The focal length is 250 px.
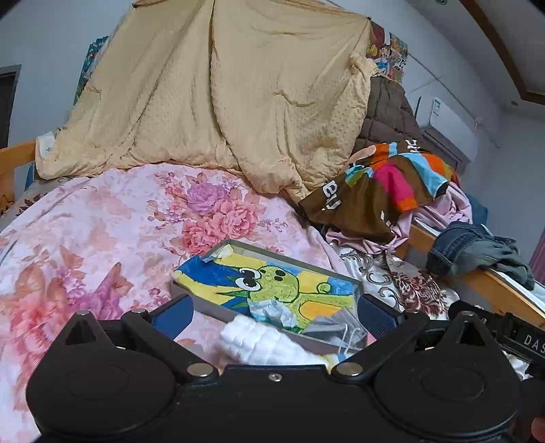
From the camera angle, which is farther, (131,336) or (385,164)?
(385,164)

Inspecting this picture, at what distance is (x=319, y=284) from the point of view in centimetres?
58.5

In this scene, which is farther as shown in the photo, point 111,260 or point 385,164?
point 385,164

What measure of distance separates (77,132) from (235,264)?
74.6 centimetres

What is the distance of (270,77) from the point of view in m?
0.984

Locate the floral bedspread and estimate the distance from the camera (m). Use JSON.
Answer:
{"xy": [102, 222], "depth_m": 0.441}

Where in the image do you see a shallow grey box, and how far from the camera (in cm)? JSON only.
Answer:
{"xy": [213, 309], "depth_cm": 39.9}

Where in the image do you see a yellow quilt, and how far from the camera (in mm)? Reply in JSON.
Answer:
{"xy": [221, 92], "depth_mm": 877}

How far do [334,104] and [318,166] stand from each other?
0.874ft

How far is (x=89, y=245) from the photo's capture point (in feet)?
1.228

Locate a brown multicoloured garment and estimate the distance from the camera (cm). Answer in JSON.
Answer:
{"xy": [375, 191], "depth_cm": 70.5}

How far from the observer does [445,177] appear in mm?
727

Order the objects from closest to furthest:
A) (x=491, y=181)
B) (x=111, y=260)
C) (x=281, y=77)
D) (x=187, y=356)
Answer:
(x=187, y=356) < (x=111, y=260) < (x=281, y=77) < (x=491, y=181)

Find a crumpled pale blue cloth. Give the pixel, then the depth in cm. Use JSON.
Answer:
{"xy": [269, 310], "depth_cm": 39.8}

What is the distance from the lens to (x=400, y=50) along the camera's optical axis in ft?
4.029

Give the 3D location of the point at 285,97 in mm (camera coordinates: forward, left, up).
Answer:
(1011, -41, 607)

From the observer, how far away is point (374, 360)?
0.064m

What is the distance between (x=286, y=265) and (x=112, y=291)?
40.0cm

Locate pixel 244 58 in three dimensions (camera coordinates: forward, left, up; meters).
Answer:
(0.916, 0.140, 0.770)

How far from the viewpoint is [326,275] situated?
1.983ft

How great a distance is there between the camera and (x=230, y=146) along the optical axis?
0.844m

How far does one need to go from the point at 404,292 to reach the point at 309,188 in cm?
48.0

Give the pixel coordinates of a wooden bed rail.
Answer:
[494, 286]
